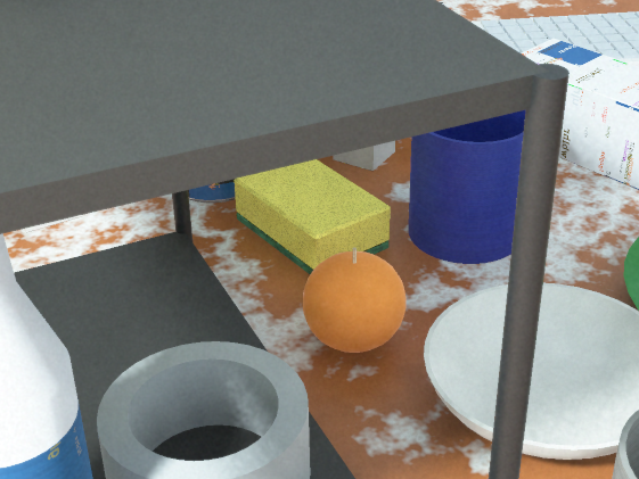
farther from viewpoint the point at (250, 151) vs the mug at (466, 189) - the mug at (466, 189)
farther from viewpoint the point at (535, 374) vs the point at (549, 42) - the point at (549, 42)
farther from viewpoint the point at (628, 165) vs the point at (111, 366) - the point at (628, 165)
